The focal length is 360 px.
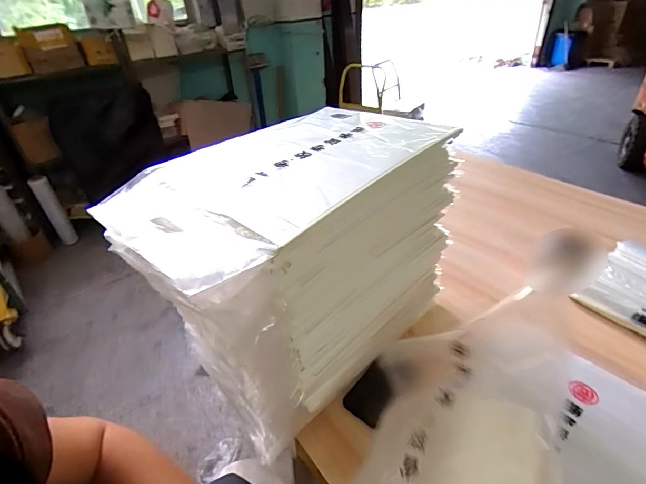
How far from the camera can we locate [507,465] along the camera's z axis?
0.332 m

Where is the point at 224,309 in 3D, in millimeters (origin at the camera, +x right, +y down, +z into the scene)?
(-94, 64, 341)

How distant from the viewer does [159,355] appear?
168.8cm

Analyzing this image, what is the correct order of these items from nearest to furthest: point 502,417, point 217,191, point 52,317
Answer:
point 502,417
point 217,191
point 52,317

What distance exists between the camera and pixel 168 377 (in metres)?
1.590

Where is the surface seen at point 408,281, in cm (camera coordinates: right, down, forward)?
(15.9, 7.4, 66.8)

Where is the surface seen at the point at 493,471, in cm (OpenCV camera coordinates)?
(15.9, 21.4, 33.3)

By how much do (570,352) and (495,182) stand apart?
2.458 ft

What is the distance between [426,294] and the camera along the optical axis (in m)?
0.747

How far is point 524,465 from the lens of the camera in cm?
32.9

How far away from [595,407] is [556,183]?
846 millimetres

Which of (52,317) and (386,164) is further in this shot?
(52,317)

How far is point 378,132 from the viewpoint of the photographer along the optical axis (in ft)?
1.816

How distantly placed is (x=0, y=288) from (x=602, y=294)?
2433mm

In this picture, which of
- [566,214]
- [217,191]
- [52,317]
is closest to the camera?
[217,191]

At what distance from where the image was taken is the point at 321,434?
584mm

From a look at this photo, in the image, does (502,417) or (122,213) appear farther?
(122,213)

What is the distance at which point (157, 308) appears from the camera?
221.6cm

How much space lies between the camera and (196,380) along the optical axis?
159.0 cm

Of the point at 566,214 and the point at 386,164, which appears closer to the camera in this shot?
the point at 386,164

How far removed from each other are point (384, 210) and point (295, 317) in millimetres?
185

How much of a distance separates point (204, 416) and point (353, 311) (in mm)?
1220

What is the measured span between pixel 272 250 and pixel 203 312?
0.091 metres
